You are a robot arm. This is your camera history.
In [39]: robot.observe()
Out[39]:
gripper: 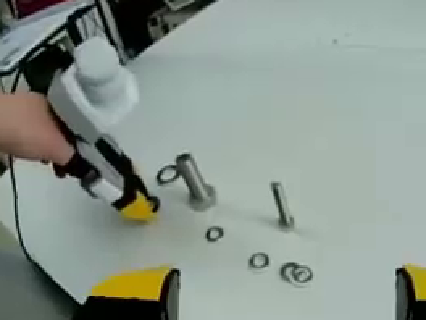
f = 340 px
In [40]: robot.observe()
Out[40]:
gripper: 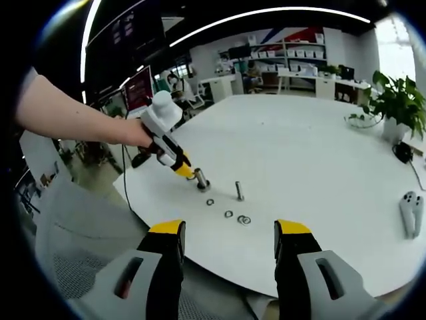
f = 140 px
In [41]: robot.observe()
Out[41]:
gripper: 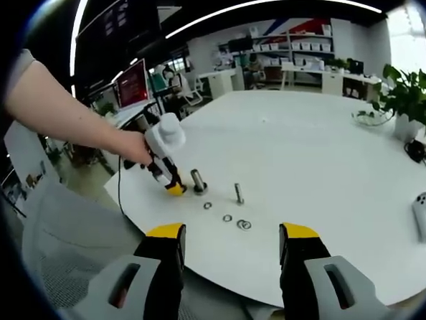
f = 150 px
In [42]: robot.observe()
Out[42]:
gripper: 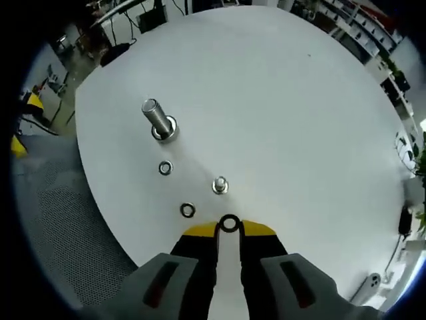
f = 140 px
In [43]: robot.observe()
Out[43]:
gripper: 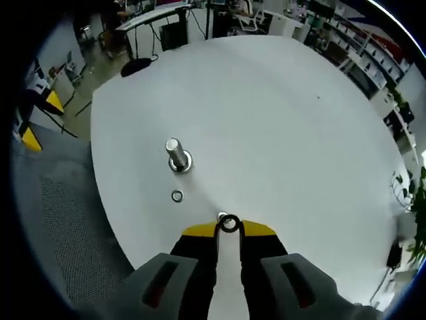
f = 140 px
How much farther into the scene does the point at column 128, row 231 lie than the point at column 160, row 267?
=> About 0.119 meters
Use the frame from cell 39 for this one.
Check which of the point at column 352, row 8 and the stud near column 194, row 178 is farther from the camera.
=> The point at column 352, row 8
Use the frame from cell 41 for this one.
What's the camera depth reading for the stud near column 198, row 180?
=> About 0.348 meters
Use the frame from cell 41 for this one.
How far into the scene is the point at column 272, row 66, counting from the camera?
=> About 4.088 meters
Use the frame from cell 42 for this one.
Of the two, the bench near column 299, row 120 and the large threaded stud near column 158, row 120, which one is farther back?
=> The bench
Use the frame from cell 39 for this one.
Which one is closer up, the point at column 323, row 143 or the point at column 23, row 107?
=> The point at column 23, row 107
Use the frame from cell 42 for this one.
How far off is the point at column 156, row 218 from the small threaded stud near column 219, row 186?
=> About 0.093 meters
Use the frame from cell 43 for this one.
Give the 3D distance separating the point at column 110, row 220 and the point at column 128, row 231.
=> About 0.042 meters
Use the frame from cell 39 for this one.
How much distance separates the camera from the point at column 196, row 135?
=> About 0.491 meters
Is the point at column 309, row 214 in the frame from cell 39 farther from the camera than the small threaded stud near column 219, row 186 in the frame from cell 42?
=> Yep
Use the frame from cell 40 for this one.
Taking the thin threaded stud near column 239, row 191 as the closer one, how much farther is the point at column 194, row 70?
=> About 4.825 meters
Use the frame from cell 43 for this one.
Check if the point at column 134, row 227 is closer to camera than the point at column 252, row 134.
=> Yep
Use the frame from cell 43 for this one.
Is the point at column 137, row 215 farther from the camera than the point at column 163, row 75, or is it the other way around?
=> The point at column 163, row 75
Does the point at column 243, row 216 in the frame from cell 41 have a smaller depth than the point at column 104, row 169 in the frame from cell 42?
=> Nope
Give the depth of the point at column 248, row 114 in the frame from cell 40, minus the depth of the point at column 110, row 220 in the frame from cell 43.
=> 0.575 meters
